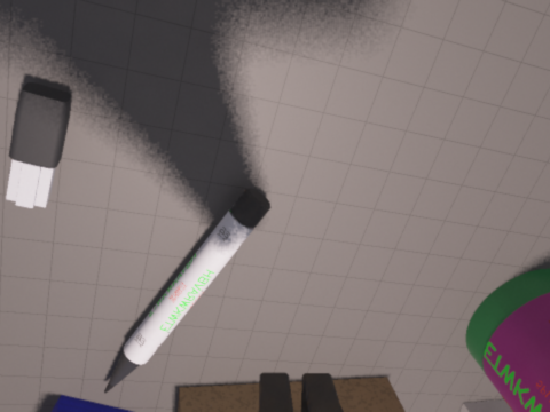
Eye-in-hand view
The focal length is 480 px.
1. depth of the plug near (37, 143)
~5.6 in
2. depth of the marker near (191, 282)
~7.0 in
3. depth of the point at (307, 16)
~6.0 in
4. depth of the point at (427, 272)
~8.4 in
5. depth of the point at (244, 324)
~8.1 in
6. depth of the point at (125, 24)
~5.6 in
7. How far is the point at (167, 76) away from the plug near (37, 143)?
~1.7 in
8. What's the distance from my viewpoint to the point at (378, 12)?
~6.1 in
